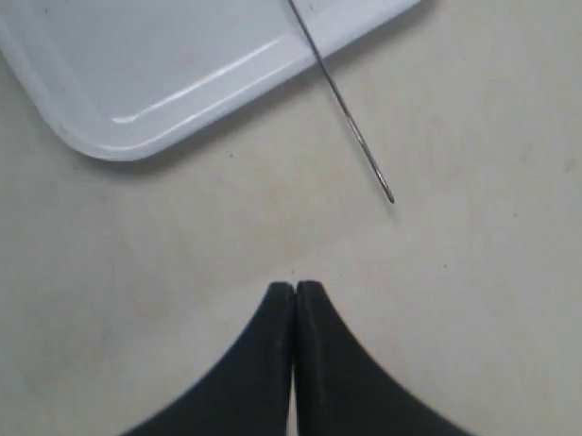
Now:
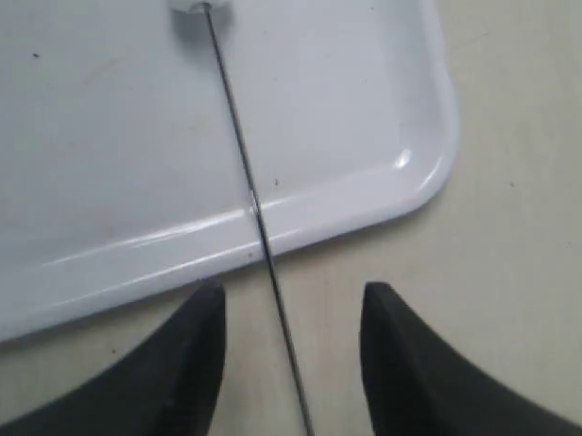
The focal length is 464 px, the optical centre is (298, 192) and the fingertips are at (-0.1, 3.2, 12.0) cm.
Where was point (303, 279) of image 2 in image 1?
[352, 77]
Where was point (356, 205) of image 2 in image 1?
[377, 4]
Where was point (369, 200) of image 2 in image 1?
out of view
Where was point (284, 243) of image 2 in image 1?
[330, 46]
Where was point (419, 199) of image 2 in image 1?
out of view
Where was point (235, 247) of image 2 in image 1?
[294, 59]
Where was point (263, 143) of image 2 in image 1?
out of view
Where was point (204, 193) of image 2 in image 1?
[261, 25]
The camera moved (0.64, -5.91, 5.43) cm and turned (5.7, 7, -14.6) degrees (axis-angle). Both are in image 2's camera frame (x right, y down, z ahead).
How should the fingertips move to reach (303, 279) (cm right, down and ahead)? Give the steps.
Same point in image 1: (352, 77)
Lens distortion: small
With the camera's turn undone = (352, 77) rotated by (-5.7, -7, 14.6) degrees = (316, 135)
Disparity in y = 135 - 279 = -144 px
Pixels from centre = 135 - 192 = -57 px
Depth = (focal length * move down - pixels from centre * move ahead) / disparity = (464 * (-5.91) - (-57) * 5.43) / (-144) = (-2742.24 - (-309.51)) / (-144) = -2432.73 / (-144) = 16.9 cm
Right of the camera = (x - centre x) * depth / focal length = (303 - 298) * 16.9 / 464 = 0.2 cm
Down from the camera = (y - centre y) * depth / focal length = (279 - 192) * 16.9 / 464 = 3.2 cm
From the fingertips = (right, down, depth) - fingertips = (0.2, 3.2, 16.9) - (-0.1, 3.2, 12.0) = (0.3, 0.0, 4.9) cm
Between the fingers? no
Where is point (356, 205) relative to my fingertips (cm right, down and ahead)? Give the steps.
Same point in image 1: (377, 4)
Lens distortion: small
With the camera's turn undone = (377, 4) rotated by (-5.7, -7, 14.6) degrees = (355, 76)
Disparity in y = 76 - 205 = -129 px
Pixels from centre = 76 - 192 = -116 px
Depth = (focal length * move down - pixels from centre * move ahead) / disparity = (464 * (-5.91) - (-116) * 5.43) / (-129) = (-2742.24 - (-629.88)) / (-129) = -2112.36 / (-129) = 16.4 cm
Right of the camera = (x - centre x) * depth / focal length = (356 - 298) * 16.4 / 464 = 2.0 cm
Down from the camera = (y - centre y) * depth / focal length = (205 - 192) * 16.4 / 464 = 0.5 cm
From the fingertips = (right, down, depth) - fingertips = (2.0, 0.5, 16.4) - (-0.1, 3.2, 12.0) = (2.1, -2.7, 4.4) cm
Between the fingers? no
